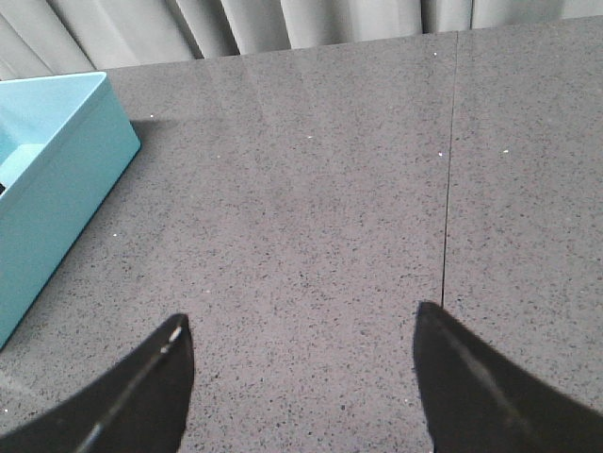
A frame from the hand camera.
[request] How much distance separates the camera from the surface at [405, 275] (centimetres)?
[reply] 38.1 centimetres from the camera.
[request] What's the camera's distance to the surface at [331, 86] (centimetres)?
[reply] The camera is 58.8 centimetres from the surface at [331, 86].
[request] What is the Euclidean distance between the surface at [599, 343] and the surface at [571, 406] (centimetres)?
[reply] Estimated: 29.4 centimetres.
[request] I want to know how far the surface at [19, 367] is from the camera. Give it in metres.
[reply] Maybe 0.417 metres.
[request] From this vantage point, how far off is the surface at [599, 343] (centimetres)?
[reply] That's 31.0 centimetres.
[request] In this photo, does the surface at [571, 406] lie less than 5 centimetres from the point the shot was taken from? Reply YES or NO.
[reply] NO
